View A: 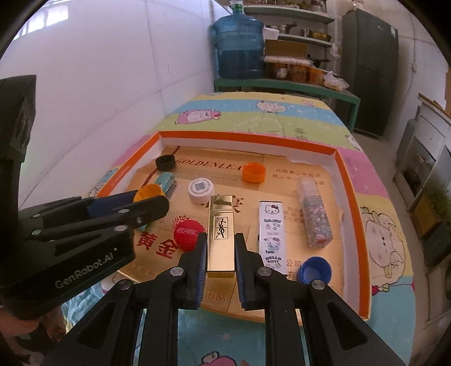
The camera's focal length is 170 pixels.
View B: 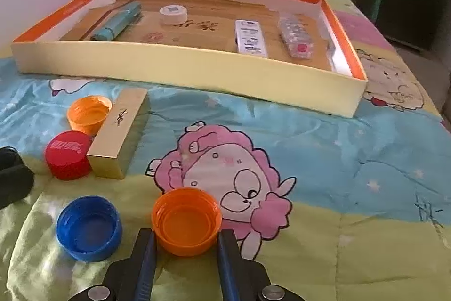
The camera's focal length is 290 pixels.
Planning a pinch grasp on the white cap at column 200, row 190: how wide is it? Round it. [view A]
Around 1 inch
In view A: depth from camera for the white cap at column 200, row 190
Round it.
Around 8 inches
